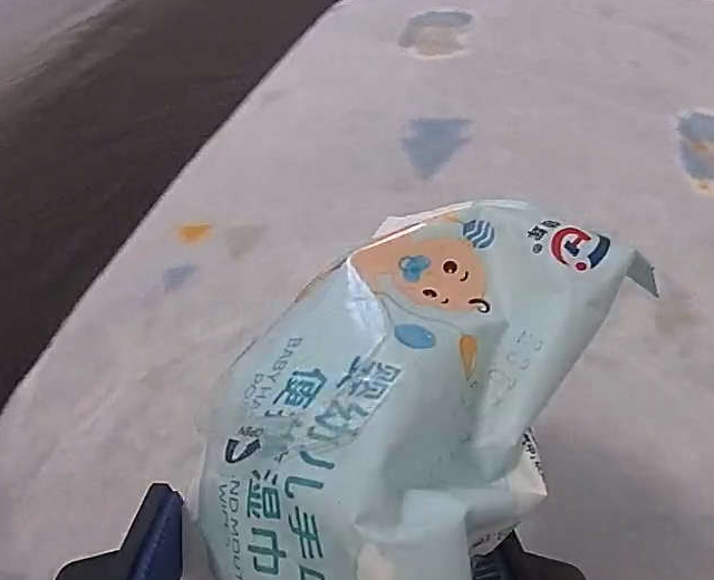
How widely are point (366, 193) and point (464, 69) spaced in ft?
0.440

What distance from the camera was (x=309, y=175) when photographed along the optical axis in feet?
1.070

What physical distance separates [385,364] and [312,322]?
18 mm

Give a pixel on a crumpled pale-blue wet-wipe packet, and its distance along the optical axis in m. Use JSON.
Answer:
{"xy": [384, 434], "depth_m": 0.097}

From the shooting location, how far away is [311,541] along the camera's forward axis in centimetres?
9.5

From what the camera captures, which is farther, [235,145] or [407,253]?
[235,145]

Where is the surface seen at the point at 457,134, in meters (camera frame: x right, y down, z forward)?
(0.051, -0.078, 0.337)

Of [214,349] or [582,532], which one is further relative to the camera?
[214,349]

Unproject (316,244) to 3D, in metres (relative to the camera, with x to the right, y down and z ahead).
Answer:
(-0.017, -0.019, 0.287)

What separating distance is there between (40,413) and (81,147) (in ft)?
1.317

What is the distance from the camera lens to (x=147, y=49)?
0.635 m

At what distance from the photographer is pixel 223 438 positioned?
0.364 ft

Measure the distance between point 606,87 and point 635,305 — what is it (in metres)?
0.173

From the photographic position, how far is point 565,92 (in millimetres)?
359

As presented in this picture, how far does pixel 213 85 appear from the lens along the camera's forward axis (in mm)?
737

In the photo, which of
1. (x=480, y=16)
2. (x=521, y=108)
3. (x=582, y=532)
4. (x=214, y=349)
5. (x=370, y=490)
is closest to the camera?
(x=370, y=490)

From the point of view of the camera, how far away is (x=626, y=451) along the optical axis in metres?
0.195

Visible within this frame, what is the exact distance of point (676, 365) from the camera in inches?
8.49
